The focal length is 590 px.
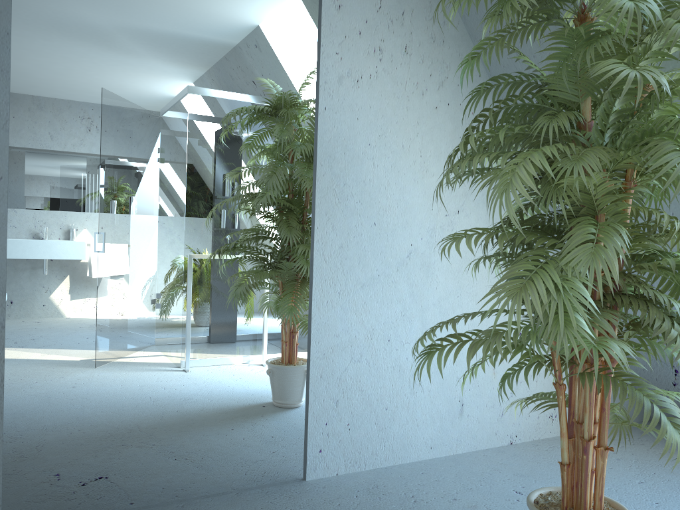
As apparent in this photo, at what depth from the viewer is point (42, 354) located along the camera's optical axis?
1977 mm

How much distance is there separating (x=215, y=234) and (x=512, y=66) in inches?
60.5

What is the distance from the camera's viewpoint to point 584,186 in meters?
1.48

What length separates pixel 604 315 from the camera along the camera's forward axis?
4.81 ft

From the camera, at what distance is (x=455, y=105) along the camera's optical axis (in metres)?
2.73

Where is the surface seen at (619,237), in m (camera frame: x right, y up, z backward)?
(0.66, 0.04, -1.40)

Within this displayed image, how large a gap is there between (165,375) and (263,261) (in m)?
0.56

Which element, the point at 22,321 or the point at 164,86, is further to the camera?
the point at 164,86

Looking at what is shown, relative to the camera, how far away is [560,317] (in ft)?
4.23

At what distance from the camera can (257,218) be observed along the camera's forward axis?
2.31 m

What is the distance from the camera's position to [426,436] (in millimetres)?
2726

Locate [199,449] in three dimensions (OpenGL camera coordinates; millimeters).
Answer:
(-535, -739, -2241)

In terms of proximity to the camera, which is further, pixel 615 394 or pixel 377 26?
pixel 377 26

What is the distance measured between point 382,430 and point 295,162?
123cm

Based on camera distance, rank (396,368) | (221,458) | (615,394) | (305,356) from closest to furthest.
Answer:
(615,394) → (221,458) → (305,356) → (396,368)

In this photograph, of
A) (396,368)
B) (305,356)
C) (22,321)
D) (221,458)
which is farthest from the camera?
(396,368)

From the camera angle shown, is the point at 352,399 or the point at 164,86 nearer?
the point at 164,86

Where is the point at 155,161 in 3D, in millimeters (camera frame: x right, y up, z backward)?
(-667, 339, -2124)

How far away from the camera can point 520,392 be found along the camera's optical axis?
118 inches

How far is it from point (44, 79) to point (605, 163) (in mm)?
1771

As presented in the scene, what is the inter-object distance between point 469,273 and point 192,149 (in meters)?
1.41

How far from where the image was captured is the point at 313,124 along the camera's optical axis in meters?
2.41

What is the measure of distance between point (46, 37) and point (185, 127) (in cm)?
52
